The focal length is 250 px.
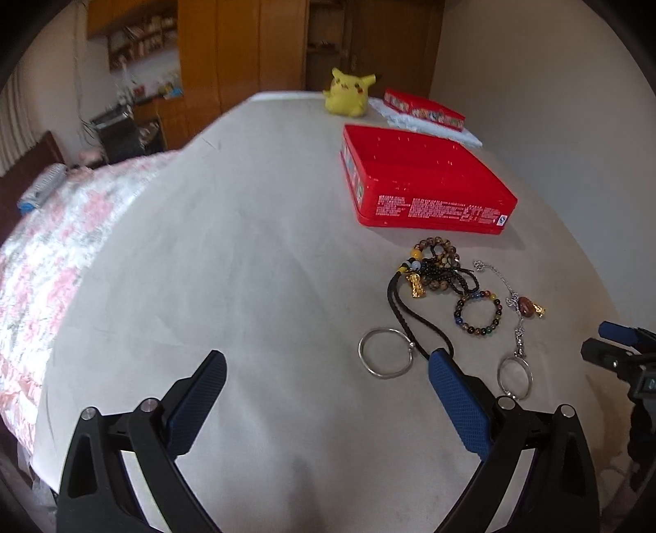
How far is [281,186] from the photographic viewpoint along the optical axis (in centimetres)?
35.9

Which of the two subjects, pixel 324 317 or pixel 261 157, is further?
pixel 261 157

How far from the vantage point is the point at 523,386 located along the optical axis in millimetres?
182

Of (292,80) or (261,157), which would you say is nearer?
(261,157)

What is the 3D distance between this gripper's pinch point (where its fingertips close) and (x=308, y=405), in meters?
0.075

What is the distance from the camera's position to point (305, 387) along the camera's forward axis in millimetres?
182

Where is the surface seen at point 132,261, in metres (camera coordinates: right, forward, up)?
(-0.248, 0.248, 0.022)

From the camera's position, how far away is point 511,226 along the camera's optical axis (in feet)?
1.184

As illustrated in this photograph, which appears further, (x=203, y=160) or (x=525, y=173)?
(x=525, y=173)

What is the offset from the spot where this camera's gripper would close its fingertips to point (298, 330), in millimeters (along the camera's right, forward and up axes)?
(-25, 84, -10)

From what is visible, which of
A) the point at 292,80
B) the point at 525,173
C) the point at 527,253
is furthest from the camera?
the point at 292,80

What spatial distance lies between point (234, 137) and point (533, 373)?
27.56 inches

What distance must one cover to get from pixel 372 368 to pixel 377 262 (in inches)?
4.76

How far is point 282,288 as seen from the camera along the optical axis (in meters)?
0.242

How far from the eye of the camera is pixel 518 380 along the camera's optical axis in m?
0.187

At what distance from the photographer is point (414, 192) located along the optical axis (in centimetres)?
27.4

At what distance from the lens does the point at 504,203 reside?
0.288 metres

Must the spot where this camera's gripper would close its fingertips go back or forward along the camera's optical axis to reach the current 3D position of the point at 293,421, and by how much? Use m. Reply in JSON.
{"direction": "forward", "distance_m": 0.033}

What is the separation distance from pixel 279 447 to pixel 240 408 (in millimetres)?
42

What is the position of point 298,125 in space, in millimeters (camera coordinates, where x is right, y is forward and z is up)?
(-77, 568, 402)

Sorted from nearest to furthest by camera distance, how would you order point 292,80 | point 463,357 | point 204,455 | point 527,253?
point 204,455 < point 463,357 < point 527,253 < point 292,80

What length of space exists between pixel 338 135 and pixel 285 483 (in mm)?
628

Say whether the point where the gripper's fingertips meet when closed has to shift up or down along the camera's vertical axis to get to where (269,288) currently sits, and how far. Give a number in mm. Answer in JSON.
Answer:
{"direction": "up", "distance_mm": 26}

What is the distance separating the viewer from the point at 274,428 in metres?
0.159

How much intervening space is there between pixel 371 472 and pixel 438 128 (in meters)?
0.867

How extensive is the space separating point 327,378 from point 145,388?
16.2 cm

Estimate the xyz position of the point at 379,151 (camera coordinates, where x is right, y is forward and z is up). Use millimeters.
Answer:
(103, 447, 253)
